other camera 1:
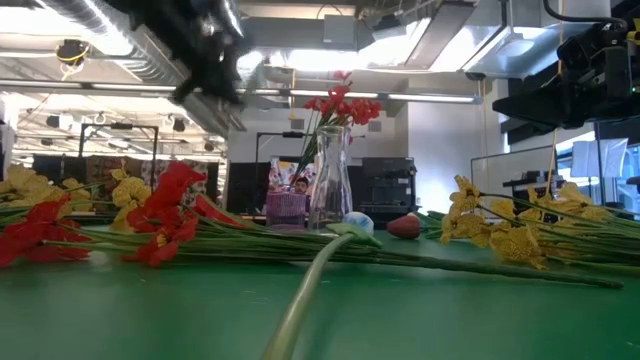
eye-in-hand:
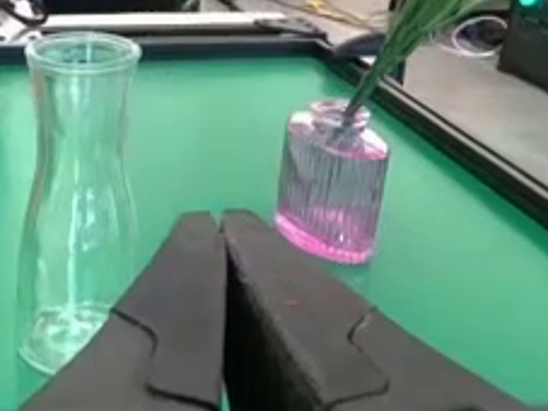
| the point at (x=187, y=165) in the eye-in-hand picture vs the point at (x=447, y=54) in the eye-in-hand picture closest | The point at (x=187, y=165) in the eye-in-hand picture. |
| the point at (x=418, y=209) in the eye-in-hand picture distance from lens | 53.5 cm. |
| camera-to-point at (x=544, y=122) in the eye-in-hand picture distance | 313.1 cm. |
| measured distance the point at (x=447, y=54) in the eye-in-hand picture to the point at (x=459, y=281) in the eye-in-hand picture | 348.2 cm. |
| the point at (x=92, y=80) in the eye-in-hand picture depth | 27.9 cm. |
